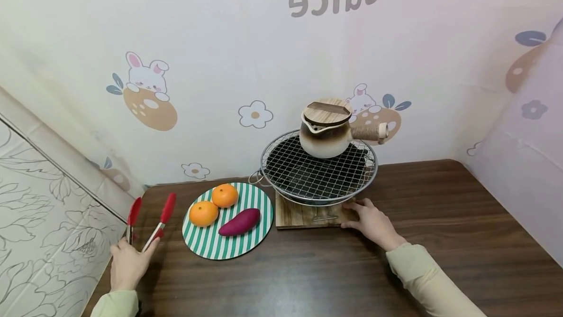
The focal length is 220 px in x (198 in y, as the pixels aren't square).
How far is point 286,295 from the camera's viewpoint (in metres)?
0.459

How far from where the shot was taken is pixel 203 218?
1.900ft

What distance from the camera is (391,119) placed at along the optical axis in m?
0.579

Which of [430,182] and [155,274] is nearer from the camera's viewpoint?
[155,274]

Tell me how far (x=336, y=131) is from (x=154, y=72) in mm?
394

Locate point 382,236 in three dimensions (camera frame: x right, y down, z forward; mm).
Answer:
(195, 166, 435)

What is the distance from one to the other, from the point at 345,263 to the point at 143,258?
0.441 meters

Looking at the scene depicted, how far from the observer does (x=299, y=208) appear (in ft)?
1.935

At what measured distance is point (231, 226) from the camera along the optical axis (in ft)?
1.800

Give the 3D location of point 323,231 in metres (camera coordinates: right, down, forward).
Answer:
(0.107, 0.205, 0.561)

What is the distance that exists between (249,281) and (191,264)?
0.148 meters

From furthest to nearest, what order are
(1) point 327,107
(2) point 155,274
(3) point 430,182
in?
1. (3) point 430,182
2. (2) point 155,274
3. (1) point 327,107

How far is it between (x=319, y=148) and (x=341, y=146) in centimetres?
4.7

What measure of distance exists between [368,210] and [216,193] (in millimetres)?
395

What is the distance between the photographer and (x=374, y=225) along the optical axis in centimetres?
45.2

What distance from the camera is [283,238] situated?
553mm

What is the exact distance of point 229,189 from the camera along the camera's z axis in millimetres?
624

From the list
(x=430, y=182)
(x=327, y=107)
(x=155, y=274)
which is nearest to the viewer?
(x=327, y=107)

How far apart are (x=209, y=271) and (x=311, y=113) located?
1.516 ft

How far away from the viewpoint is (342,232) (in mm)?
553

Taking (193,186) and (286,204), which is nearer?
(286,204)

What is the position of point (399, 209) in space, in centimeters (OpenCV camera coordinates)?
(29.9, 14.4, 57.4)
